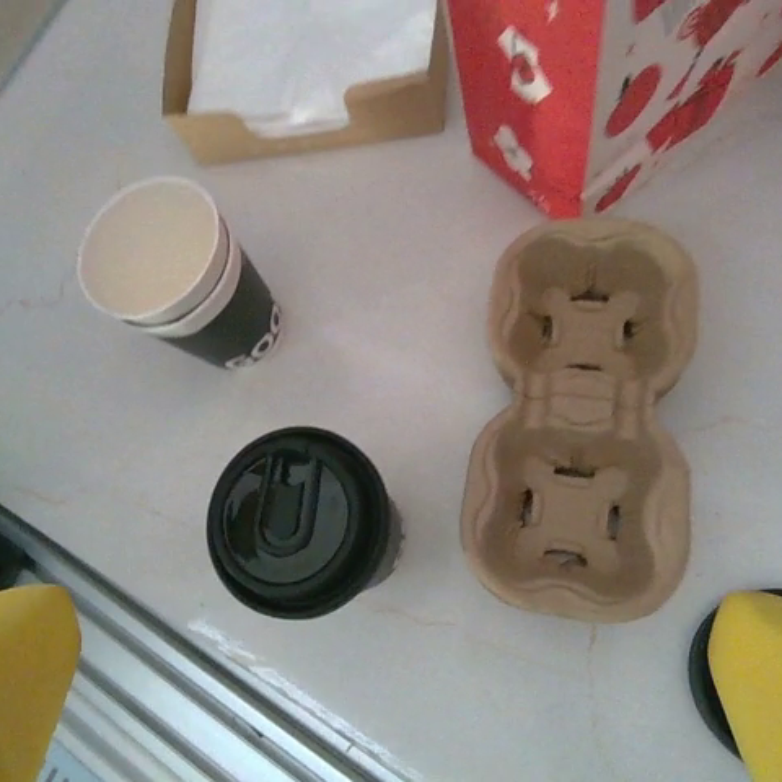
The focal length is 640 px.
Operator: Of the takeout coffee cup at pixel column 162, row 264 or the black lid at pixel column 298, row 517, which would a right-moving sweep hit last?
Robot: the black lid
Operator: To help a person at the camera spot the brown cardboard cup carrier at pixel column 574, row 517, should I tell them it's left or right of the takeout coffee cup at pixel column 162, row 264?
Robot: right
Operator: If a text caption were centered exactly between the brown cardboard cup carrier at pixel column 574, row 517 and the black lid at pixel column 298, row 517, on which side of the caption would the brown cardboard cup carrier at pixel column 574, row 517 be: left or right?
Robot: right
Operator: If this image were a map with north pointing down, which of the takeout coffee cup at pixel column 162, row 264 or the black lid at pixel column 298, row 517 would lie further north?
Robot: the black lid
